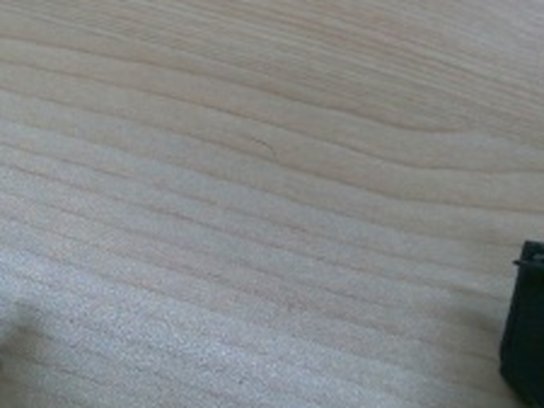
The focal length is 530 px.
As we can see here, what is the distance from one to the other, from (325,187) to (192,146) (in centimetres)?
3.0

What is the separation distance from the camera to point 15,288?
0.095 m

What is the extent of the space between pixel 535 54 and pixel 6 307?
13.4cm

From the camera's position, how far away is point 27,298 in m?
0.094

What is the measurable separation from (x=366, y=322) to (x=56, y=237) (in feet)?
0.205

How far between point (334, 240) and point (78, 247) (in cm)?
5.1

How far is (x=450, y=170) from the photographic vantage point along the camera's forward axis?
0.119m

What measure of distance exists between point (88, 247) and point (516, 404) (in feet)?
0.273

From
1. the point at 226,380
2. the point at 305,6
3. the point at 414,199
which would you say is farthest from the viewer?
the point at 305,6

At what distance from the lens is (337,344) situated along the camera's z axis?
0.098 metres

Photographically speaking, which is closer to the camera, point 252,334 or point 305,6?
point 252,334

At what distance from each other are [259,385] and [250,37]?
0.083 metres

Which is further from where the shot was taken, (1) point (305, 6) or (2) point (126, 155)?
(1) point (305, 6)

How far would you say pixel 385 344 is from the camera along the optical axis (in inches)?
3.90

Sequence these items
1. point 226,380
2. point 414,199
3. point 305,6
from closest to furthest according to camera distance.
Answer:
1. point 226,380
2. point 414,199
3. point 305,6

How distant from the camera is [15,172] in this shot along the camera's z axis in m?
0.107

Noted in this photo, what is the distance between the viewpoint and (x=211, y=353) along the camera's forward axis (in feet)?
0.309

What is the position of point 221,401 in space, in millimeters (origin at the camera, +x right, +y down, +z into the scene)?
(-9, 35, 90)

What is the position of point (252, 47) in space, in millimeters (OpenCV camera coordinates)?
(-5, -38, 130)

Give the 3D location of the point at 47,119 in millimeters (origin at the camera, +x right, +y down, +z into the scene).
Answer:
(-51, -19, 114)

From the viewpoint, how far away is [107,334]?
9.3 centimetres

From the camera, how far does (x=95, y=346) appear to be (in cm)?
9.2

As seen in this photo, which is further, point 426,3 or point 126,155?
point 426,3
